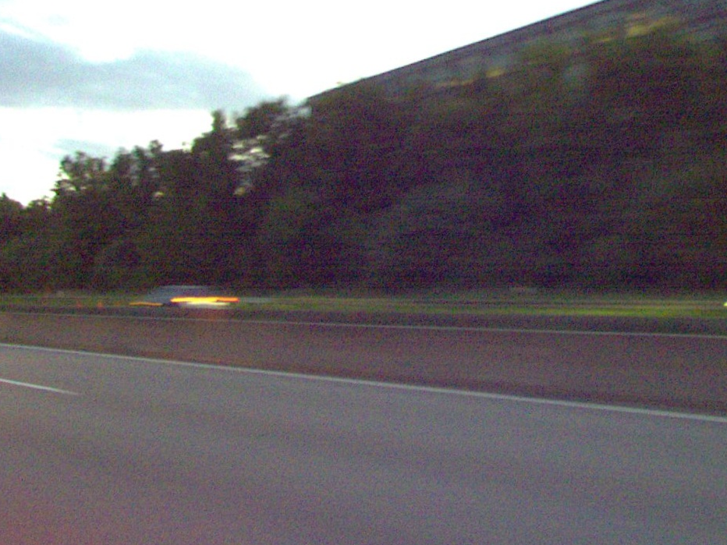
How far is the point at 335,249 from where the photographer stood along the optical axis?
177 ft

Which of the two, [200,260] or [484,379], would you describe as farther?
[200,260]

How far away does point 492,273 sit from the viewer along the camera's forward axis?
4243 cm

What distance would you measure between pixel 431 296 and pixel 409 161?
44.4ft

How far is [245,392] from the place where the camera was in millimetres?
11710

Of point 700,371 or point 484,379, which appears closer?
point 700,371

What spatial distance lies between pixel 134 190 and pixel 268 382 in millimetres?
67974

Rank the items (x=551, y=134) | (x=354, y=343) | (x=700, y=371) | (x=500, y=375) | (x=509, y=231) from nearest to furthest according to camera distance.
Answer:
(x=700, y=371) → (x=500, y=375) → (x=354, y=343) → (x=551, y=134) → (x=509, y=231)

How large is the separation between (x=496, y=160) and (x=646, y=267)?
55.7 ft

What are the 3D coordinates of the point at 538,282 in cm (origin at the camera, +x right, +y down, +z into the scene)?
(933, 51, 4077)

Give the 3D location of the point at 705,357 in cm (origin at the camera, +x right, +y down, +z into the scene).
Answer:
(415, 100, 912)

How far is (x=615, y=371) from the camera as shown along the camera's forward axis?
9.93 metres

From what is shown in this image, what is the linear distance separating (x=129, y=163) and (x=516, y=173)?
4181 cm

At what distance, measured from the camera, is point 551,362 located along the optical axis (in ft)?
35.0

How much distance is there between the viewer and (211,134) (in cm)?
6440

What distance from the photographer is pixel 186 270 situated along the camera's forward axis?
62666 millimetres

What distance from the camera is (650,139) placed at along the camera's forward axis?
43038 millimetres

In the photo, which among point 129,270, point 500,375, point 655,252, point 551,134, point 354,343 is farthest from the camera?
point 129,270

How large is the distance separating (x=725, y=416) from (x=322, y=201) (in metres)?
47.2

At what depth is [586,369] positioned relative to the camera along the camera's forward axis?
404 inches

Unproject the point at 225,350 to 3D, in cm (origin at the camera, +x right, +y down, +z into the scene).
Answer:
(-282, 156, 1635)

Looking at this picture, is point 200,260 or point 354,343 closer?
point 354,343

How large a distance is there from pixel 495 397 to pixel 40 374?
8904 millimetres
